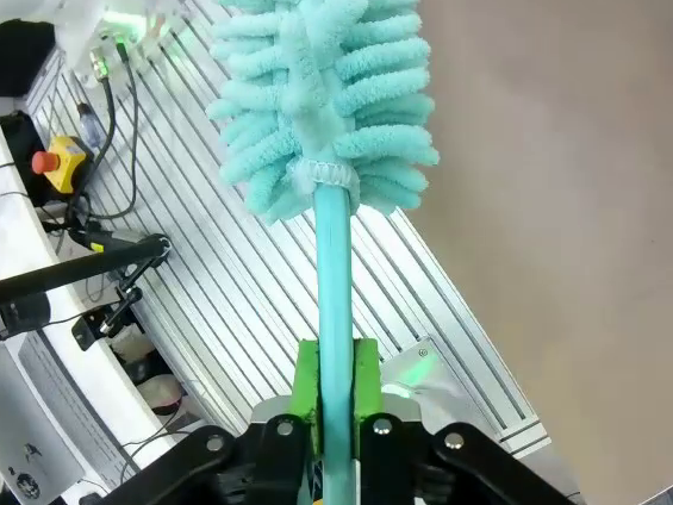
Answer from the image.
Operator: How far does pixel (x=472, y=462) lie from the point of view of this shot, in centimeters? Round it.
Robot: 9 centimeters
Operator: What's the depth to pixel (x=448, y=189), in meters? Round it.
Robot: 0.36 meters
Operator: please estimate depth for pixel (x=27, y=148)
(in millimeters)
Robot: 652 millimeters
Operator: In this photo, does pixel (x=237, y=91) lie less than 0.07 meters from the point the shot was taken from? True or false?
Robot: False
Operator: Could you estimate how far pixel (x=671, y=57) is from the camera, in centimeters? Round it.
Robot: 28 centimeters
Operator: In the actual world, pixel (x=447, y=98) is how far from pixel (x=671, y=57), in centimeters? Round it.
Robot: 22 centimeters
